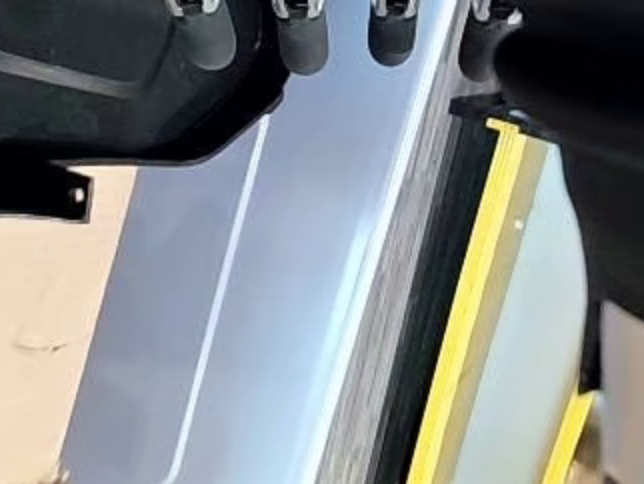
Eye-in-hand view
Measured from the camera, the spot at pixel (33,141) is 23.1 centimetres away.
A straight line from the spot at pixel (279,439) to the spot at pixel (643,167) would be 33.9 centimetres long.
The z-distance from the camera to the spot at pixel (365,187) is 32.7 centimetres.
